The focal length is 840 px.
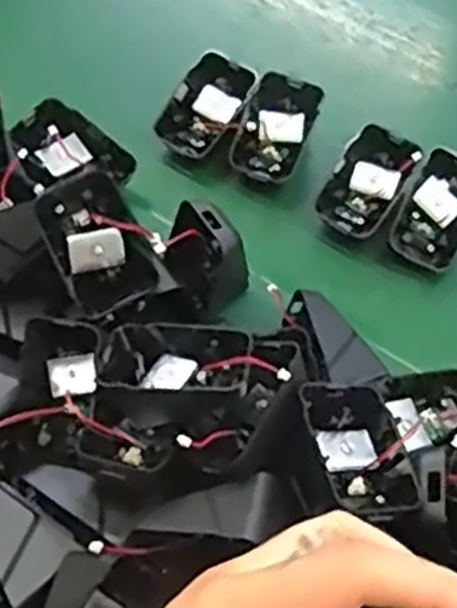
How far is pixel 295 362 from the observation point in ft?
1.308

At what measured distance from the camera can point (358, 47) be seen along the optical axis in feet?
1.970

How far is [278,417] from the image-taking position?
38.6 centimetres

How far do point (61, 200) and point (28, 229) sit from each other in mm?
27

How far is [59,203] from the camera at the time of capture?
0.423 meters

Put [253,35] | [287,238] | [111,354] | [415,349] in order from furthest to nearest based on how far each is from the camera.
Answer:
[253,35]
[287,238]
[415,349]
[111,354]

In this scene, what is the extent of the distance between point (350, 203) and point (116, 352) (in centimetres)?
18.5

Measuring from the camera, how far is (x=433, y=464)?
375mm

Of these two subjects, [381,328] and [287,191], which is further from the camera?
[287,191]

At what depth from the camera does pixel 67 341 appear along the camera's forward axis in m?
0.425

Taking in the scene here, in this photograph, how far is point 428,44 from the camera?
601mm

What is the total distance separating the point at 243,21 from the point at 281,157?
14.0 cm

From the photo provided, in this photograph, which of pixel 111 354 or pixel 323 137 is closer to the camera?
pixel 111 354

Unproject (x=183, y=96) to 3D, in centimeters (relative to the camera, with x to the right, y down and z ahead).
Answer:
(-2.9, -13.6, 54.9)

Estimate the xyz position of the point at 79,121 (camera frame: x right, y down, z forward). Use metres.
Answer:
(-0.091, -0.112, 0.520)

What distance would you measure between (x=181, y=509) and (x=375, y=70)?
13.94 inches

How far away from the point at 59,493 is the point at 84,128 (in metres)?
0.228

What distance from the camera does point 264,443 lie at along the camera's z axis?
0.383 metres

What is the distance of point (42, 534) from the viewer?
0.397m

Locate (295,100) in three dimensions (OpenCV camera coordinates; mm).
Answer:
(43, -130, 530)

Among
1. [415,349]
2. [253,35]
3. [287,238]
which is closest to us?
[415,349]

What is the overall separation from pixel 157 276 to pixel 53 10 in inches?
11.13

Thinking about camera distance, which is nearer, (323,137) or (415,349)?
(415,349)
